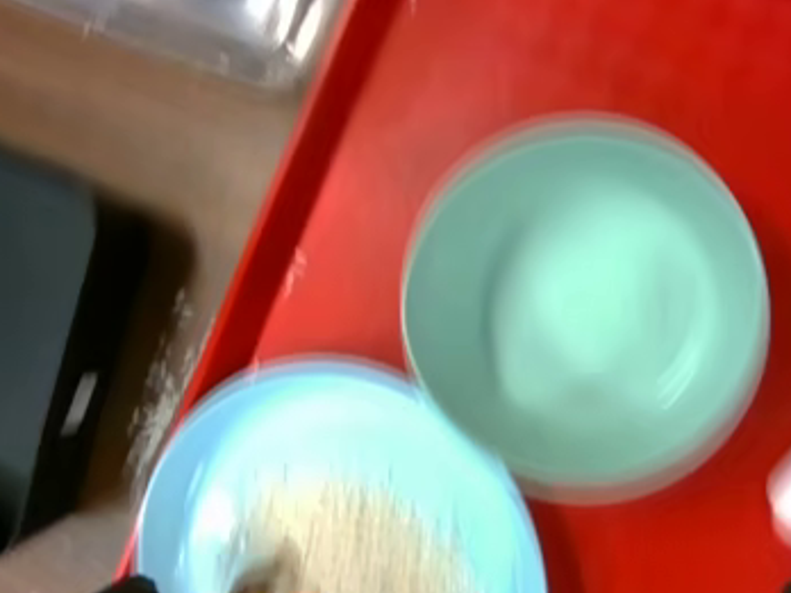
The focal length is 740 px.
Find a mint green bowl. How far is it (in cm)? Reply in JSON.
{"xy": [589, 287], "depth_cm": 28.6}
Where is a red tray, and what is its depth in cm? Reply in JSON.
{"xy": [771, 46], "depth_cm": 26.8}
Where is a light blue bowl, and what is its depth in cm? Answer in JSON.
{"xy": [321, 414], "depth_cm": 31.6}
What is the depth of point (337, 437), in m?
0.32
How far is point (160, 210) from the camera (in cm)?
34.1
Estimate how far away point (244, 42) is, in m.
0.32
